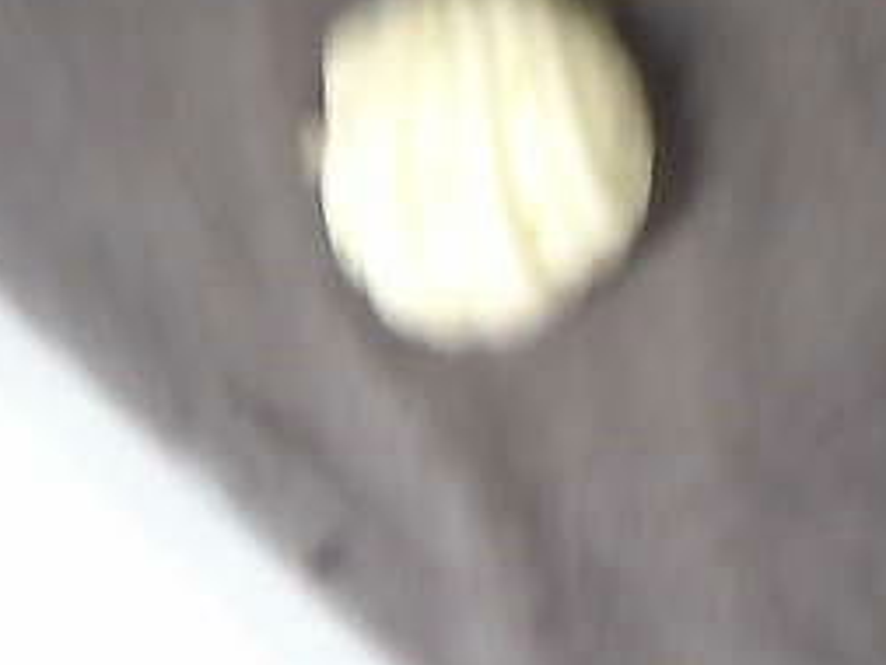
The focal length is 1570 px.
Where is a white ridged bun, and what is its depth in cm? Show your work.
Location: (485, 152)
Opposite edges: (320, 150), (653, 150)
Size in pixels = 653 - 320 = 333 px
True size: about 5.2 cm
Depth = focal length * true size / size in pixels = 1570 * 5.2 / 333 = 24.5 cm
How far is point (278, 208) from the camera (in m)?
0.273
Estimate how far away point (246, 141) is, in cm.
27.1
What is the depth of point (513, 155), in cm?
23.9
